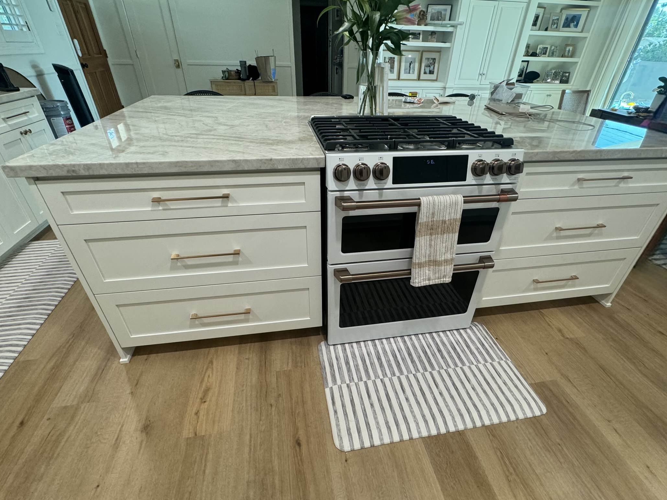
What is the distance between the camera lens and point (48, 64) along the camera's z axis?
379cm

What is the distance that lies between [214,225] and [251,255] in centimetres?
18

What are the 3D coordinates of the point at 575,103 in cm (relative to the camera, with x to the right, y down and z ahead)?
(185, -110, 257)

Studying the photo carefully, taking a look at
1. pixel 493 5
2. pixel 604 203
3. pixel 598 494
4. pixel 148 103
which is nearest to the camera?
pixel 598 494

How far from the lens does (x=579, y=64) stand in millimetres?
4635

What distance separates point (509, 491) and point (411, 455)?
1.07 feet

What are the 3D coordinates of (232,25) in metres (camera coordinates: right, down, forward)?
(-1.45, -3.24, 5.16)

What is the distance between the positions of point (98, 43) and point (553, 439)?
6654 millimetres

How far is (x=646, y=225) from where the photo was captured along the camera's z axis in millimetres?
1592

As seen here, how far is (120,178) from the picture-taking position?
1.10m

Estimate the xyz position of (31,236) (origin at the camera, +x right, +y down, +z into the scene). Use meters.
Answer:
(-2.24, -0.08, 2.56)

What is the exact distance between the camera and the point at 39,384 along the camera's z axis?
1426 millimetres

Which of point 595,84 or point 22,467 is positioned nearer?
point 22,467

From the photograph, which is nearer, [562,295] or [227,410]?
[227,410]

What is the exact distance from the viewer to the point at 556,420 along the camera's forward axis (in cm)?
126

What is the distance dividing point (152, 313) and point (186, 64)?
5184 mm

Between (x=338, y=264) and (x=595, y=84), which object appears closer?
(x=338, y=264)

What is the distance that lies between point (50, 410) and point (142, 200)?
0.95 m

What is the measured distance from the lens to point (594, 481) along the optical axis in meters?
1.06

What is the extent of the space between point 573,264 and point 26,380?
260 centimetres

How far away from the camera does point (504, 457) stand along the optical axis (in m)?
1.13

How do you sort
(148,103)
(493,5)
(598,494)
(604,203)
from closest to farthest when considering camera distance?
(598,494) < (604,203) < (148,103) < (493,5)

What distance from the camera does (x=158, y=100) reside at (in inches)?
84.3
